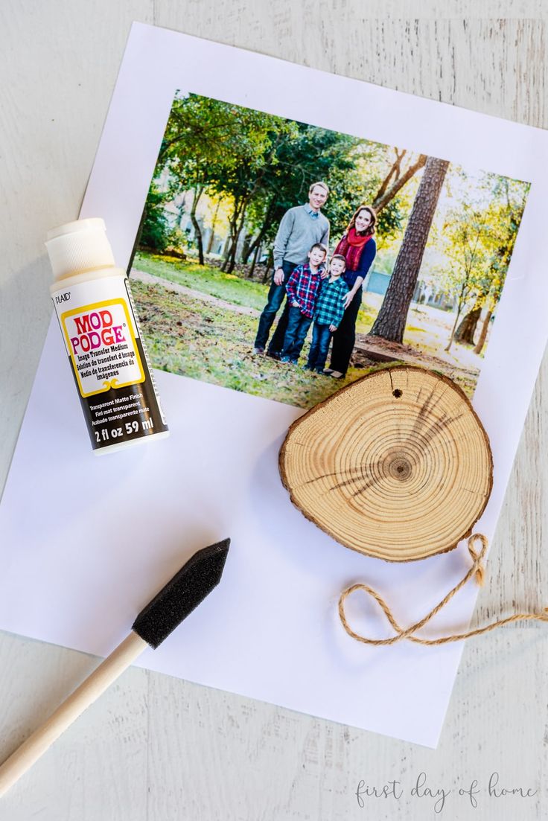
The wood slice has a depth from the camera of 0.381 m.
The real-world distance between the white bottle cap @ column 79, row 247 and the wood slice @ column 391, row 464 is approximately 0.172 m.
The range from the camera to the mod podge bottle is 0.357 m.
